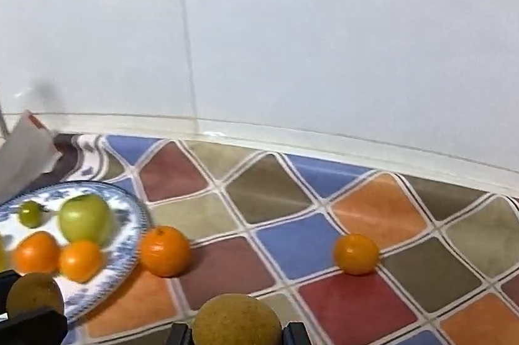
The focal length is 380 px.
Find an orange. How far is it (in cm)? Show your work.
Position in the image: (163, 250)
Edges: (139, 251), (191, 251)
Apparent span = 191 − 139 = 52 px
Actual span ≈ 4.0 cm
Distance from the camera = focal length × actual span / apparent span = 380 × 4.0 / 52 = 29.2 cm
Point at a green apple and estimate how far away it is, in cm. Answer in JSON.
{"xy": [84, 216], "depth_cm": 30.6}
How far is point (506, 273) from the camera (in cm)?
27.3
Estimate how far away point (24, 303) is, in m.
0.139
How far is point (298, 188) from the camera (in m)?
0.358
